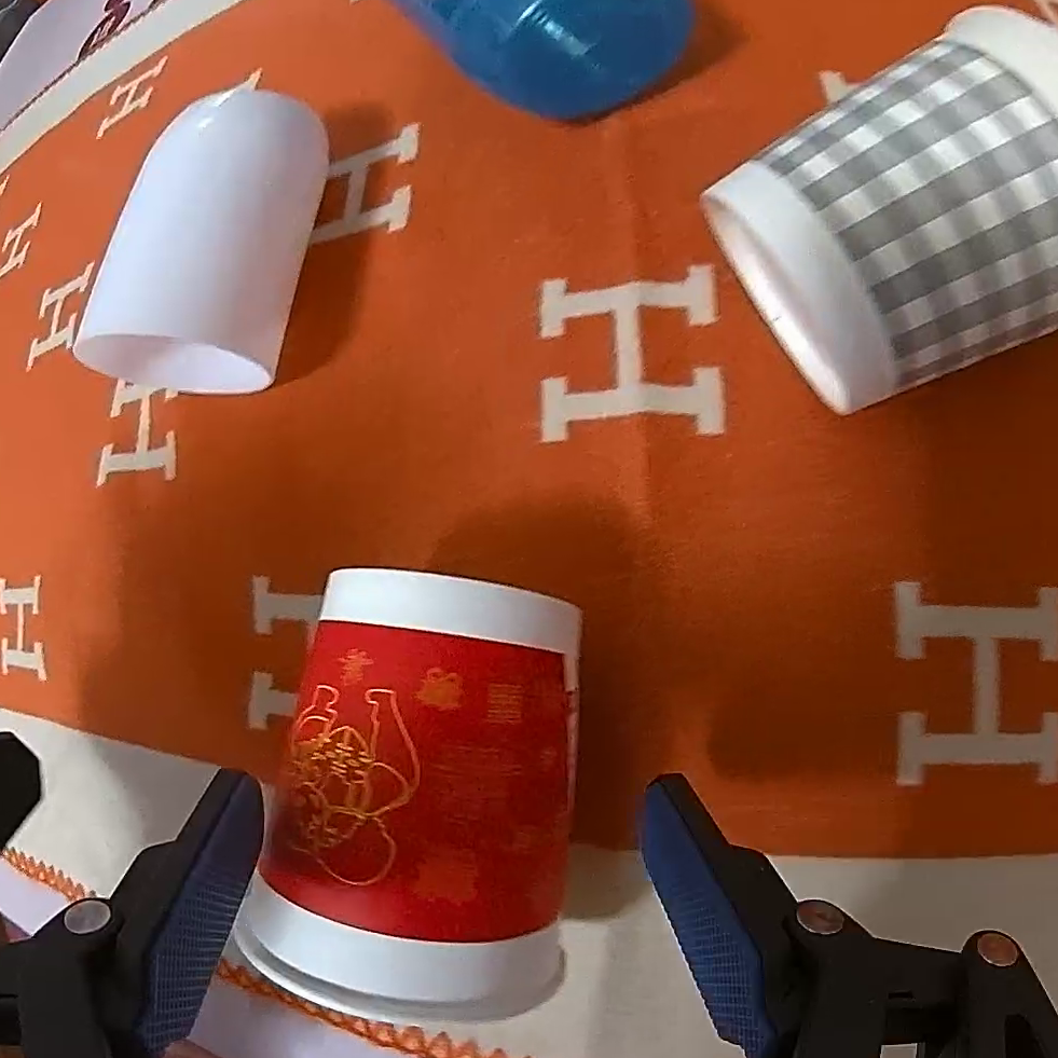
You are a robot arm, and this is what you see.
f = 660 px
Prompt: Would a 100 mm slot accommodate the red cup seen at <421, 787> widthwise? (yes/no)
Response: yes

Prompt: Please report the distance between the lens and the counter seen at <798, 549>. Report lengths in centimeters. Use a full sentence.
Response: From the viewpoint of this photo, the counter seen at <798, 549> is 13.5 cm away.

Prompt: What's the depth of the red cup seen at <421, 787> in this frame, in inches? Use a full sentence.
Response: In camera coordinates, the red cup seen at <421, 787> has a depth of 4.4 in.

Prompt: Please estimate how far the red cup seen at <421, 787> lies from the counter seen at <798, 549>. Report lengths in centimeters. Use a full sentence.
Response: Going straight from the red cup seen at <421, 787> to the counter seen at <798, 549> covers 9.8 cm.

